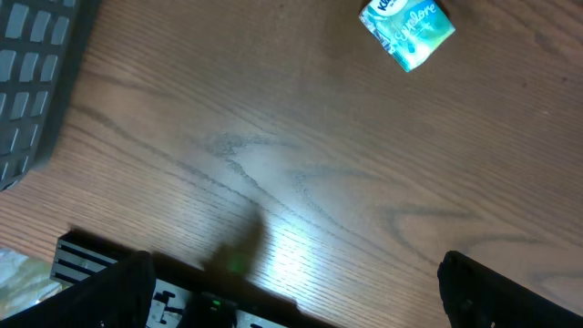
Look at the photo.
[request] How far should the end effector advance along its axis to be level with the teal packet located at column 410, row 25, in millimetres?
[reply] Around 226 mm to go.
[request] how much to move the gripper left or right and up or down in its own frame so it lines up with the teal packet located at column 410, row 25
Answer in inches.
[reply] Move the gripper 4.2 in right and 2.7 in up.
